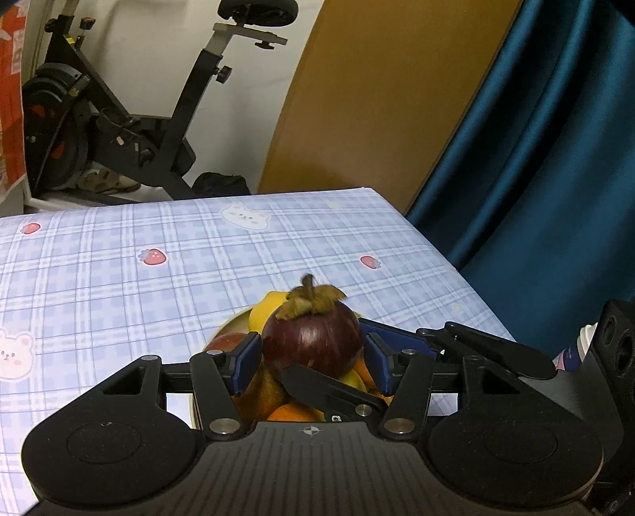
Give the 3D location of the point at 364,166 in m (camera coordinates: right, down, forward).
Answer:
(0.097, -0.190, 0.547)

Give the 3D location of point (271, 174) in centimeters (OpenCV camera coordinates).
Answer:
(-8.2, -17.6, 55.2)

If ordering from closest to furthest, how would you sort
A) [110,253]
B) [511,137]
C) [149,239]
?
[110,253] < [149,239] < [511,137]

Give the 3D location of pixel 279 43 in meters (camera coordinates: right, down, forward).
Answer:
(-0.092, -0.586, 0.621)

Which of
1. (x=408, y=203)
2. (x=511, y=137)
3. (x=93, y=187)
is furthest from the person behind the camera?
(x=93, y=187)

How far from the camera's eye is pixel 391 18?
1.130 ft

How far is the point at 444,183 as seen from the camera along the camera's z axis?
56.1cm

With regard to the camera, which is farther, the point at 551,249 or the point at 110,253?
the point at 551,249

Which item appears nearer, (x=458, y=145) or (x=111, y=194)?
(x=458, y=145)

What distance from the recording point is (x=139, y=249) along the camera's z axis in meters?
0.274

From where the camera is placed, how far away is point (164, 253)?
283 millimetres

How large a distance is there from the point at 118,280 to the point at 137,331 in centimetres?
6.1

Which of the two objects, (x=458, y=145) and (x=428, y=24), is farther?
(x=458, y=145)

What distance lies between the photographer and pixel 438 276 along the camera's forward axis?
424mm

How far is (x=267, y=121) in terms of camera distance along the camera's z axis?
3.513 ft

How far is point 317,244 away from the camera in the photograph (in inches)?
14.89

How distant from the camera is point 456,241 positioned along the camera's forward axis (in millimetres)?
580

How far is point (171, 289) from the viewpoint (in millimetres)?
257

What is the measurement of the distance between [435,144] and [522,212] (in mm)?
213

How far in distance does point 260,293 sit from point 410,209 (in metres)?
0.457

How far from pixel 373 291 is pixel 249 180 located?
1.042 m

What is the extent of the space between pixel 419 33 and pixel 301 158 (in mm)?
320

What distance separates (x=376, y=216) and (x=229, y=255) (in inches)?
10.82
